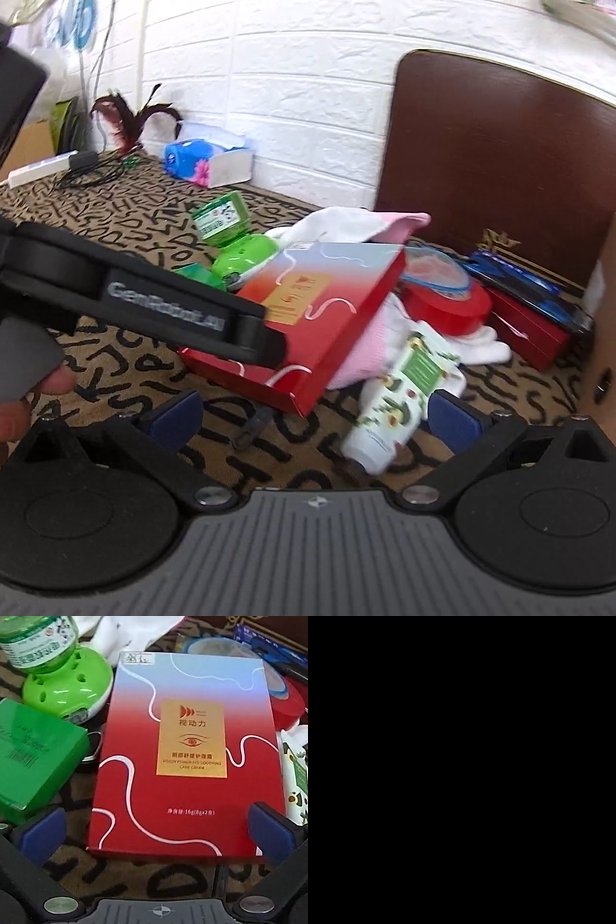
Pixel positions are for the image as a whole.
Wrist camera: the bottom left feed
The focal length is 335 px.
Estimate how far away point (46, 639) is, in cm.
16.8
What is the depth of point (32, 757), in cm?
16.1
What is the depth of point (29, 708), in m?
0.18
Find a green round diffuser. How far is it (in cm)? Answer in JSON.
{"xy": [69, 689], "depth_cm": 19.3}
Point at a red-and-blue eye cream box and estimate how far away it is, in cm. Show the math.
Pixel: (190, 747)
Edges: (101, 751), (279, 763)
Span in pixels = sqrt((279 - 101)**2 + (763 - 751)**2) = 178 px
Real span ~ 10.1 cm
Distance from the camera = focal length * real span / span in pixels = 335 * 10.1 / 178 = 19.0 cm
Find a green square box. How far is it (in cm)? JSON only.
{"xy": [13, 756], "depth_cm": 15.9}
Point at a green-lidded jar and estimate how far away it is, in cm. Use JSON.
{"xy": [36, 631], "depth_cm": 16.2}
